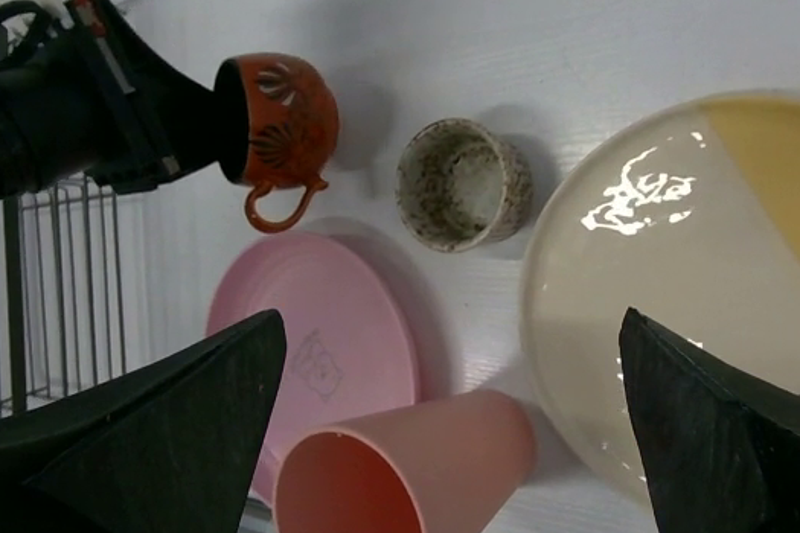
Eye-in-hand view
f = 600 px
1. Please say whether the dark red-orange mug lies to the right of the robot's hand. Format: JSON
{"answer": false}
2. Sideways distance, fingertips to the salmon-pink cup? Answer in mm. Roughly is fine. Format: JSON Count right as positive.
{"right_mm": -38}
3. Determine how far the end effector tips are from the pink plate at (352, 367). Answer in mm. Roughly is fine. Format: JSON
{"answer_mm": 276}
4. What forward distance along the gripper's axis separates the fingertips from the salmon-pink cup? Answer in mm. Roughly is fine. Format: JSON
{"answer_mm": 18}
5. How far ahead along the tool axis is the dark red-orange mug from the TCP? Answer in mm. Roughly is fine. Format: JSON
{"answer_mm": 195}
